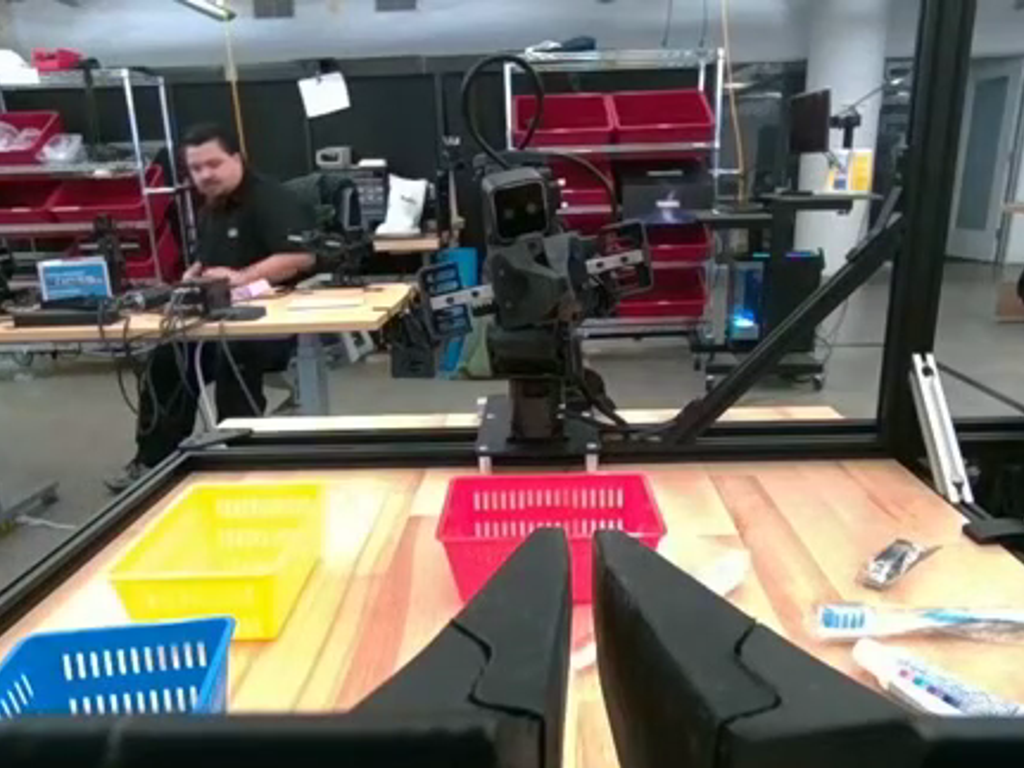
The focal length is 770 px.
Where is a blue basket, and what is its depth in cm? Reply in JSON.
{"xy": [138, 666], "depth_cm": 38.8}
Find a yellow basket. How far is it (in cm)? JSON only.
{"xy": [250, 533], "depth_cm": 62.3}
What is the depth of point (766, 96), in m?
4.120
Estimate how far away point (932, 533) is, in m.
0.620
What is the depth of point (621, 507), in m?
0.595
